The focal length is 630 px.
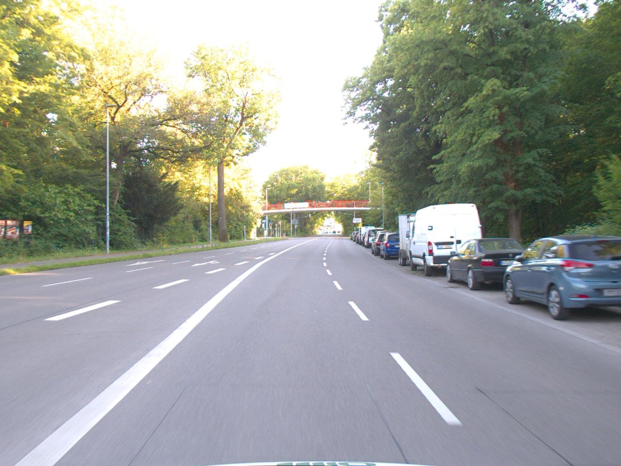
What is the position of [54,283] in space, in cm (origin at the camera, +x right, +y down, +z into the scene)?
(-716, 135, 1736)

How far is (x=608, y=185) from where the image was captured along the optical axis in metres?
18.0

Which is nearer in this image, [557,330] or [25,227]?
[557,330]

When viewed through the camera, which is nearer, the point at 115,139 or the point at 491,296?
the point at 491,296

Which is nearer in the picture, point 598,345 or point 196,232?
point 598,345

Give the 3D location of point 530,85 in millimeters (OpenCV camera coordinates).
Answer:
(9755, -6242, 28086)

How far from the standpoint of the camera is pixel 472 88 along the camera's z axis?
2772 cm

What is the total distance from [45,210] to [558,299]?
2723 centimetres

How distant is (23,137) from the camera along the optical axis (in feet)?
106

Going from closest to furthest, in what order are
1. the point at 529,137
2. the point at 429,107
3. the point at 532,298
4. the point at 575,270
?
the point at 575,270
the point at 532,298
the point at 529,137
the point at 429,107

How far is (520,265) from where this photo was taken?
13.8m

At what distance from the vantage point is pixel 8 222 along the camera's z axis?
28.9 meters

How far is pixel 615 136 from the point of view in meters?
32.2

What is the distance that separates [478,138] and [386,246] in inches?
420

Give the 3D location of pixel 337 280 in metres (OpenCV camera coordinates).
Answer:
(0.86, 1.47, 20.49)

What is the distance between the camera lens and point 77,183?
4057 cm

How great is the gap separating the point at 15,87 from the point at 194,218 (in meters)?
44.1

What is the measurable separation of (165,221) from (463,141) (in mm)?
30080

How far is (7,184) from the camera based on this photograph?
26.1 metres

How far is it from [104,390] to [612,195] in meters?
16.6

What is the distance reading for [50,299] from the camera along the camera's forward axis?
13.3 meters

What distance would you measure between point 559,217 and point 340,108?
52.2 feet

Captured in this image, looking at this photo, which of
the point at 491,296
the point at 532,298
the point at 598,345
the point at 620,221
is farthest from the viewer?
the point at 620,221
